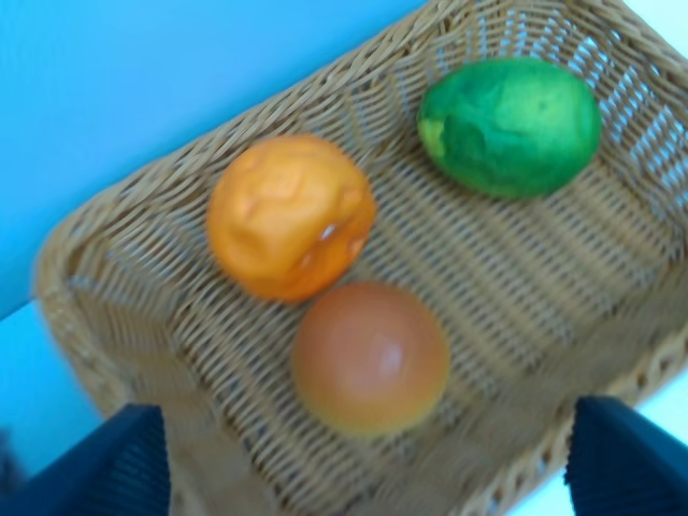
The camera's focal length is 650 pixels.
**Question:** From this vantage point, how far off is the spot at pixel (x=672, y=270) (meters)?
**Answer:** Depth: 0.302 meters.

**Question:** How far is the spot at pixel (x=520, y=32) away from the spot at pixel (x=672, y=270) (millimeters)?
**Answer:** About 134 millimeters, straight-line.

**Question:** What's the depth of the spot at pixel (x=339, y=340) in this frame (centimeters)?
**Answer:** Somewhere near 25.5 centimeters.

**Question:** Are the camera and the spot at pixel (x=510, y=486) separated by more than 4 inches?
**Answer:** yep

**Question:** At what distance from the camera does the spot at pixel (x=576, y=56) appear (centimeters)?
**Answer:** That's 31.5 centimeters.

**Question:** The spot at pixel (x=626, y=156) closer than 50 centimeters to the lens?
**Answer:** yep

